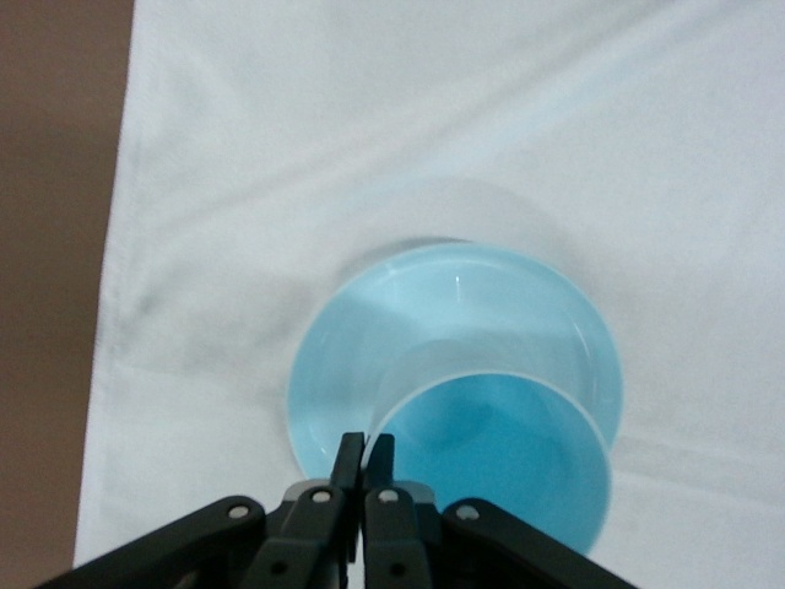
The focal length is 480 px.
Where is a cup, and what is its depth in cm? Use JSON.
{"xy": [509, 460], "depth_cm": 23.3}
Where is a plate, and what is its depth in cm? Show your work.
Position in the image: (356, 356)
Opposite edges: (305, 335), (618, 421)
Span in the image = √((618 - 305)² + (421 - 335)²) = 325 px
Physical span ≈ 18.8 cm
Distance from the camera = focal length · physical span / span in the image = 480 · 18.8 / 325 = 27.8 cm
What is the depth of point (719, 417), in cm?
28.7
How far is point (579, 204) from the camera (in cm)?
25.2
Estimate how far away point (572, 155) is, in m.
0.25
